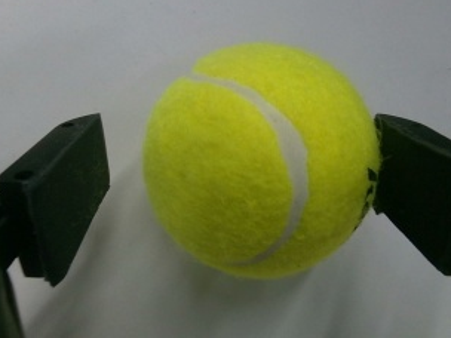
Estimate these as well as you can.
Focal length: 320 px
How wide is the tennis ball, so I know how far to open the claw?
[A] 1.4cm
[B] 11.0cm
[C] 2.8cm
[D] 5.5cm
Answer: [D] 5.5cm
